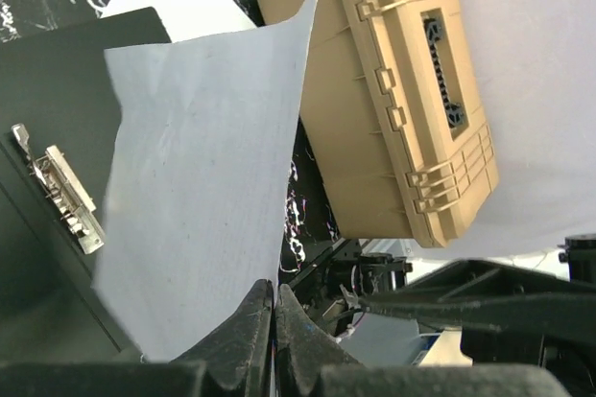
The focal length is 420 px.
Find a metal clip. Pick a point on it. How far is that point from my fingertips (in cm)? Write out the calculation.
Where the fingertips would meet: pixel (271, 283), depth ≈ 14.9 cm
Metal clip: pixel (50, 168), depth ≈ 39.2 cm
Forward = object depth − fingertip depth = 39.2 − 14.9 = 24.3 cm
Right of the fingertips ≈ -21.5 cm
Down from the fingertips ≈ -8.0 cm
Straight-line distance = √(forward² + right² + down²) = √(24.3² + (-21.5)² + (-8.0)²) = 33.4 cm
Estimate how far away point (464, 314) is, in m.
0.196
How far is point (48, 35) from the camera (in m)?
0.400
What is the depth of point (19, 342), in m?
0.366
